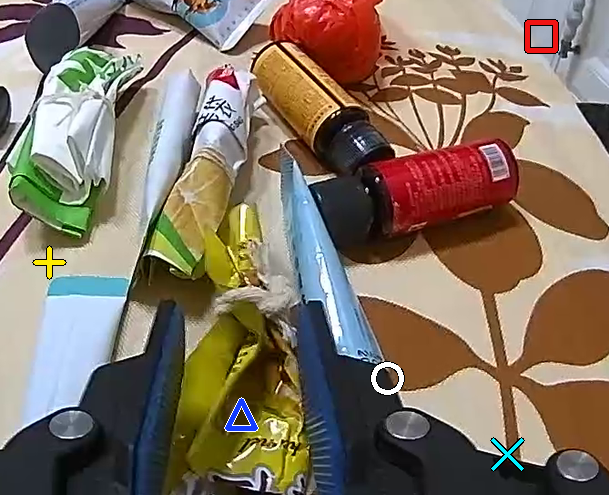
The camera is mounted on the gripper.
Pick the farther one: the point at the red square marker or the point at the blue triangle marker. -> The point at the red square marker.
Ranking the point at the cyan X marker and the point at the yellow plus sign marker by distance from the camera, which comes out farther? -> The point at the yellow plus sign marker.
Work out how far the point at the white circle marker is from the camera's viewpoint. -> 9.6 centimetres.
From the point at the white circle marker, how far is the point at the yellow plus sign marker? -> 11.1 centimetres.
